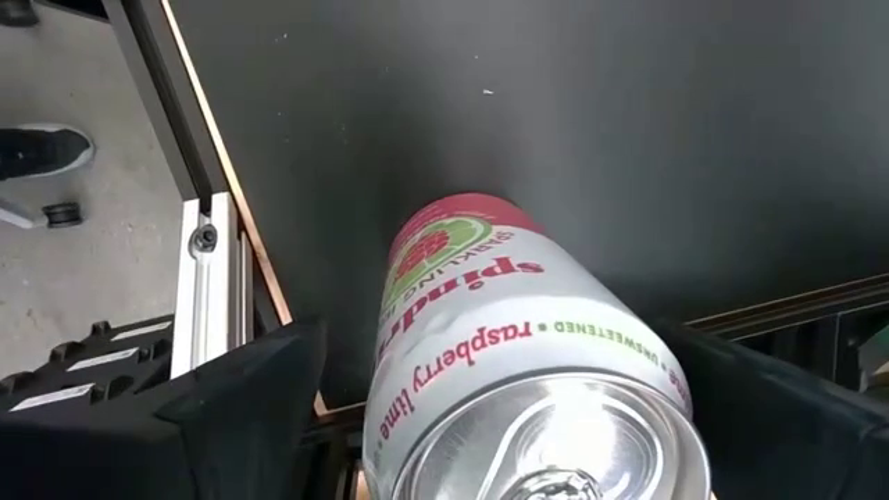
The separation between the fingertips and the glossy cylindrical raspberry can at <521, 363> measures 0.033 metres.
